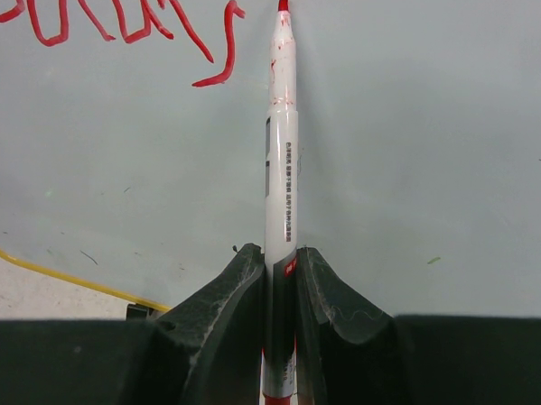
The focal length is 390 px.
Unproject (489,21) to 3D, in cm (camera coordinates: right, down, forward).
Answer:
(6.5, -5.4, 11.3)

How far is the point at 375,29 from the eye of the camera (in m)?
0.12

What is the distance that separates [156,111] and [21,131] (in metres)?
0.08

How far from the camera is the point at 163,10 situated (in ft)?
0.45

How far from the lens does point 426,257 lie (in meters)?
0.18

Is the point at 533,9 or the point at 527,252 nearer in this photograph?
the point at 533,9

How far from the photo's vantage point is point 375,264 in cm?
18.7

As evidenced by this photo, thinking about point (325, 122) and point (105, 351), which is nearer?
point (105, 351)

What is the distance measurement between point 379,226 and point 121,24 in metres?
0.13

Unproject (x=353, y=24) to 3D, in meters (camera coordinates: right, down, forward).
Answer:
(0.027, -0.056, 0.123)

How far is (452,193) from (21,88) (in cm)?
18.7

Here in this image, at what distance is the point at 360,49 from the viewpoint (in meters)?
0.13

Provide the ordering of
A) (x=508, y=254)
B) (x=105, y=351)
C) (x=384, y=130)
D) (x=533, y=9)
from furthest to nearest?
(x=508, y=254) > (x=384, y=130) > (x=533, y=9) > (x=105, y=351)

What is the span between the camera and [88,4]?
5.56 inches

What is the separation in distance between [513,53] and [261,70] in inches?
3.21

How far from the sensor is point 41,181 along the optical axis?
20.9 cm

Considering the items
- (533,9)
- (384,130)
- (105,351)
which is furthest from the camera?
(384,130)

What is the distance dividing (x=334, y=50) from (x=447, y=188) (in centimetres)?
7.0

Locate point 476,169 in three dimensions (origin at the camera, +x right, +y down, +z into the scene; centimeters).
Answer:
(7.7, -1.3, 14.3)

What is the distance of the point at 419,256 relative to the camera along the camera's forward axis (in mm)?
177

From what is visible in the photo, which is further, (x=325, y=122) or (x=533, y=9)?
(x=325, y=122)

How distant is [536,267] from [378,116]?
0.10 metres

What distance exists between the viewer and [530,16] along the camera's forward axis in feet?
0.36
